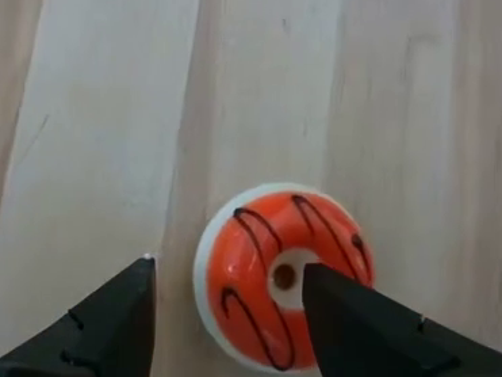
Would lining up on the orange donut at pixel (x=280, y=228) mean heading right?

Yes

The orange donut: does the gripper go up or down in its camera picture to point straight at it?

Up

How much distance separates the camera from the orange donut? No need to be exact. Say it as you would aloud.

Four inches

